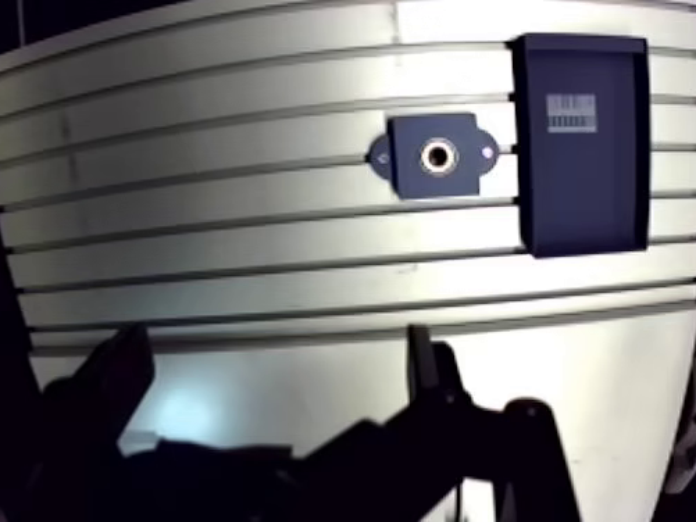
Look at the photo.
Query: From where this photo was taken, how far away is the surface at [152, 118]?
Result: Somewhere near 48.4 centimetres.
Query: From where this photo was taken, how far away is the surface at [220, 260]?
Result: Somewhere near 52.5 centimetres.
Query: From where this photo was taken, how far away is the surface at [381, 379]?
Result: Somewhere near 54.7 centimetres.
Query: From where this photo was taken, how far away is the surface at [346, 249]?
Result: Somewhere near 51.6 centimetres.
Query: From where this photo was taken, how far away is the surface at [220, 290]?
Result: Somewhere near 53.5 centimetres.
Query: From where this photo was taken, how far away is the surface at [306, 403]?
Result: Somewhere near 56.0 centimetres.
